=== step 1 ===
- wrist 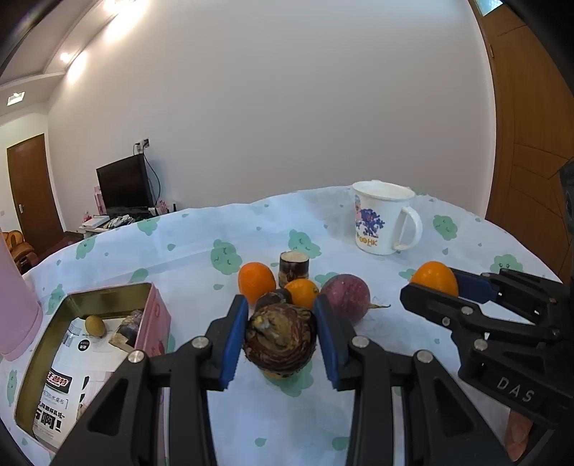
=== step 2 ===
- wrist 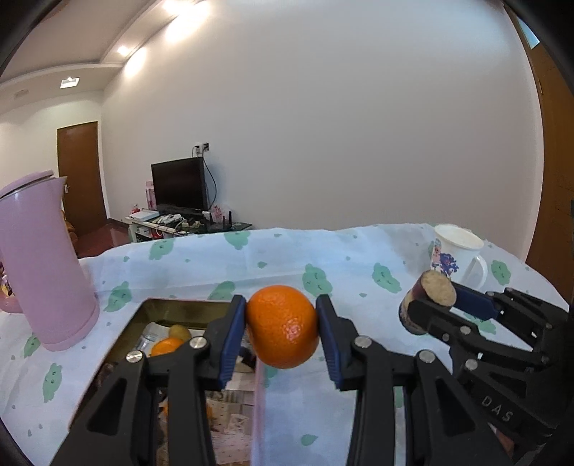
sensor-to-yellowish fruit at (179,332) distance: 206 mm
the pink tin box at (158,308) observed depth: 229 mm
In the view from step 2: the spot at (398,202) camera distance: 1123 mm
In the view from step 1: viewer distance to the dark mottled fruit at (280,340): 97 mm
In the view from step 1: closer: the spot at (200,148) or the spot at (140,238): the spot at (140,238)
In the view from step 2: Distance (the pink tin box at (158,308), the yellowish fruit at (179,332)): 49 mm
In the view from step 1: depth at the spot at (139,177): 1375 mm
